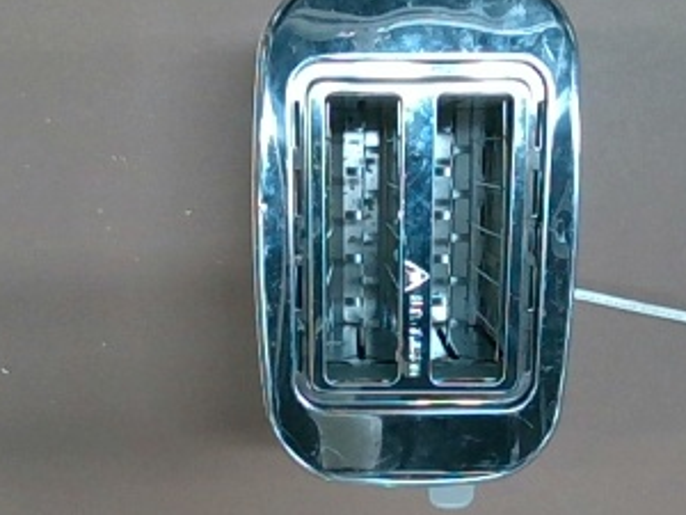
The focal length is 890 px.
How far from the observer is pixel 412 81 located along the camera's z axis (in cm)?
41.5

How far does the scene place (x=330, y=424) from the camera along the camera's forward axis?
1.408 feet

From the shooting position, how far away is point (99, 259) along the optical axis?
604 mm

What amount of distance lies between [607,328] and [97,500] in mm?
380

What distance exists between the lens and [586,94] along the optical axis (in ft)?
1.94

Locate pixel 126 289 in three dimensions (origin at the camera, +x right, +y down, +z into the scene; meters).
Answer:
(-0.147, 0.023, 0.606)

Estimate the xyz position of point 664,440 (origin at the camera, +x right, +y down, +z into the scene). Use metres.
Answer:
(0.227, 0.130, 0.613)

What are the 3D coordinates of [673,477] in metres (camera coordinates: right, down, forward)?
(0.236, 0.157, 0.616)

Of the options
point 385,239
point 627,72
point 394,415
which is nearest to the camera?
point 394,415

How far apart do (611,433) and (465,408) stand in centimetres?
23.0

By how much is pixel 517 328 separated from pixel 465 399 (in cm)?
4.3

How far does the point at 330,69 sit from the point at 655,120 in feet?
0.91

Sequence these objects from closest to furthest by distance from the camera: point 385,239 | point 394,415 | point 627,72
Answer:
point 394,415, point 385,239, point 627,72

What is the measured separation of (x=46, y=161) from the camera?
1.963 feet

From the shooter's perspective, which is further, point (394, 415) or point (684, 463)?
point (684, 463)

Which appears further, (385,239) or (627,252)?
(627,252)

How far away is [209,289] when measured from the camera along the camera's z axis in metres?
0.61

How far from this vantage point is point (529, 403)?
0.43 metres

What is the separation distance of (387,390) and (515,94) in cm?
15.1

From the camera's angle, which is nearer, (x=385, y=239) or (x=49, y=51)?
(x=385, y=239)

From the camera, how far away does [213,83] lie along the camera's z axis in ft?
1.94

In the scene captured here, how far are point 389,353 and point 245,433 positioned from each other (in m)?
0.19

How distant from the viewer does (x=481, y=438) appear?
43.1cm
